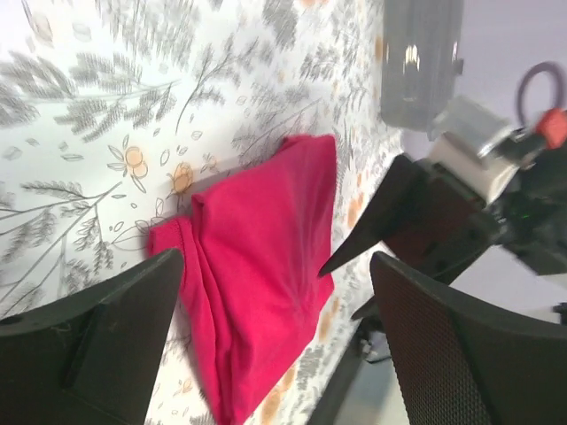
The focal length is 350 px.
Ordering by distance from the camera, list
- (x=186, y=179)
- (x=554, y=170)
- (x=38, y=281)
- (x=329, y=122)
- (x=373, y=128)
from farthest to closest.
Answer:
1. (x=373, y=128)
2. (x=329, y=122)
3. (x=554, y=170)
4. (x=186, y=179)
5. (x=38, y=281)

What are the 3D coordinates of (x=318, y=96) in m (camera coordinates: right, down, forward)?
(0.046, -0.130, 0.376)

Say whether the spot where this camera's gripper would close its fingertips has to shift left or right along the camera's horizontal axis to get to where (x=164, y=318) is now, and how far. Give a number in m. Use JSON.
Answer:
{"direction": "left", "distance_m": 0.041}

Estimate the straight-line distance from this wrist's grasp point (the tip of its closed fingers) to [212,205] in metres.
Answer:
0.07

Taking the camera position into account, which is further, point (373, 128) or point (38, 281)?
point (373, 128)

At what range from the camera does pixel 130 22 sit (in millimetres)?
174

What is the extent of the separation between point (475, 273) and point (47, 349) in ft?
3.29

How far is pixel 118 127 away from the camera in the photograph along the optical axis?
176 mm

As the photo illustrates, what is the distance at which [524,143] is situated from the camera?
0.20 m

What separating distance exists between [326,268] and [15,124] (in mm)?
232

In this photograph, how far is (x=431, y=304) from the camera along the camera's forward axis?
0.296 ft

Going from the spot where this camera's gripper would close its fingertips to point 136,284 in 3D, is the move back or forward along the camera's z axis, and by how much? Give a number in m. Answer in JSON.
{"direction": "back", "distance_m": 0.044}

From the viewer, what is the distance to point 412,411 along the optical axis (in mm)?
103

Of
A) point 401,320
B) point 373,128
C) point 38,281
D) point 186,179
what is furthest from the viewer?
point 373,128

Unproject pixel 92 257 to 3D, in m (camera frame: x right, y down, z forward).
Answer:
(-0.092, 0.021, 0.172)

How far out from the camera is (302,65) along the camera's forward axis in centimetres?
33.4

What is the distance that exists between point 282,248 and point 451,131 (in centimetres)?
14.7

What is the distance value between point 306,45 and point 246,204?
0.639 feet

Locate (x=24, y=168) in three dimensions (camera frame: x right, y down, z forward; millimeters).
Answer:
(-104, -19, 141)

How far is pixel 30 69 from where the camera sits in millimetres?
139

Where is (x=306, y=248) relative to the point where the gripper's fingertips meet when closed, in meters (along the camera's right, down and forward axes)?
(0.030, 0.013, 0.180)

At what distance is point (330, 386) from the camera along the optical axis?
1.800 ft

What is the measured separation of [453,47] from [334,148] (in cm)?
54.9

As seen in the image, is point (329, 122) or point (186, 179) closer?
point (186, 179)

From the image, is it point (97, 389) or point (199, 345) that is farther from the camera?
point (199, 345)

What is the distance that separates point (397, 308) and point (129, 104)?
0.526 ft

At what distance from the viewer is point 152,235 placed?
19.5 centimetres
